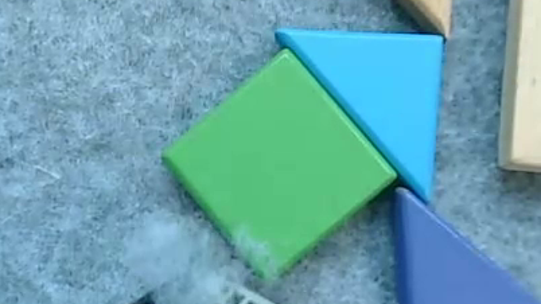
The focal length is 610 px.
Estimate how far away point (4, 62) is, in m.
0.137
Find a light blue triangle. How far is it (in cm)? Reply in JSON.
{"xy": [382, 77], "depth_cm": 12.1}
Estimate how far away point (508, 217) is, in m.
0.125
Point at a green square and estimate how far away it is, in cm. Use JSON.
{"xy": [277, 164], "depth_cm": 12.1}
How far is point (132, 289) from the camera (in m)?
0.131
